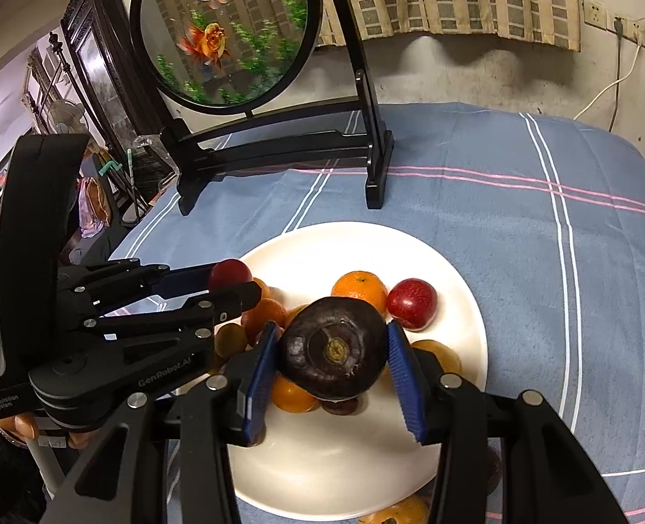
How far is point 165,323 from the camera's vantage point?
112mm

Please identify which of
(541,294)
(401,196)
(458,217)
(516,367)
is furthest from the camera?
(401,196)

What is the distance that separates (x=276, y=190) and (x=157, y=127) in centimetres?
134.2

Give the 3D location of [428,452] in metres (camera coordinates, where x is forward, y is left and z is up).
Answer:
(0.141, -0.065, -0.121)

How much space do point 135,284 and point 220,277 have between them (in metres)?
0.058

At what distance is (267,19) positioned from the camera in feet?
0.760

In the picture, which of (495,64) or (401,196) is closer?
(401,196)

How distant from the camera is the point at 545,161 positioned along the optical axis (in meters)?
0.257

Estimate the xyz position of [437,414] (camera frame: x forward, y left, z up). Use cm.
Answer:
(6.6, -3.1, -4.3)

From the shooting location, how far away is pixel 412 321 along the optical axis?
194 millimetres

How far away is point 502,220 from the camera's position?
0.242 metres

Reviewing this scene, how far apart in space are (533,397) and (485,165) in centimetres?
31.2

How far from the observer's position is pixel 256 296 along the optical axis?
17.8cm

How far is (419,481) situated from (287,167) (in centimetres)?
43.3

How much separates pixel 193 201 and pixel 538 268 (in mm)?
520

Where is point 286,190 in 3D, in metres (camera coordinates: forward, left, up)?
(0.395, 0.053, 0.101)

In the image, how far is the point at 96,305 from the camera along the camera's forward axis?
12.3 cm

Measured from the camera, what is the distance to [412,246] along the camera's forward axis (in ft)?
0.767

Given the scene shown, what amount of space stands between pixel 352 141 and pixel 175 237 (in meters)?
0.311

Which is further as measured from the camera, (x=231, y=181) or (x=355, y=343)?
(x=231, y=181)

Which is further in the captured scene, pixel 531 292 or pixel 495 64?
pixel 495 64

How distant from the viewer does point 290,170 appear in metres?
0.421

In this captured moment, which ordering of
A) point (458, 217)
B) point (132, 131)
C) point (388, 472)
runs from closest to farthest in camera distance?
point (388, 472), point (458, 217), point (132, 131)
